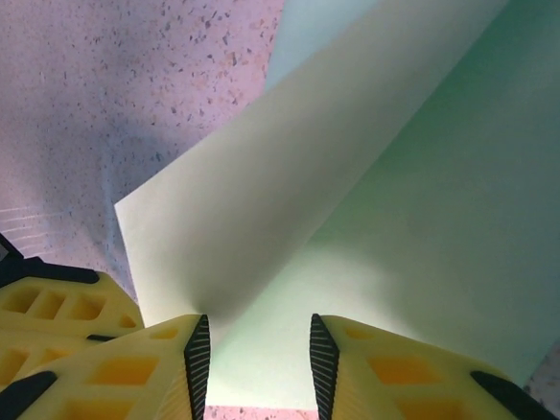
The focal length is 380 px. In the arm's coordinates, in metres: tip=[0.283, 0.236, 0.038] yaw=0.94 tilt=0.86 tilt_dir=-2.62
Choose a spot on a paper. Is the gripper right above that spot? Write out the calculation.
Paper: at (213, 228)
Going straight down, the gripper lands at: (332, 297)
Error right in the image ~ -0.023 m
Error up in the image ~ 0.021 m
Image right, in the arm's axes = (cos(yaw), sin(yaw)) = (cos(0.94), sin(0.94)) = (0.590, 0.808)
Image up, in the arm's axes = (-sin(yaw), cos(yaw)) = (-0.808, 0.590)
Move = error right * image right + error up * image up = -0.023 * (0.590, 0.808) + 0.021 * (-0.808, 0.590) = (-0.031, -0.006) m
Goal = tip + move = (0.283, 0.236) + (-0.031, -0.006) = (0.252, 0.230) m
Distance to move = sqrt((-0.031)**2 + (-0.006)**2) = 0.032 m
Lined up (within 0.02 m)? 0.032 >= 0.02, so no
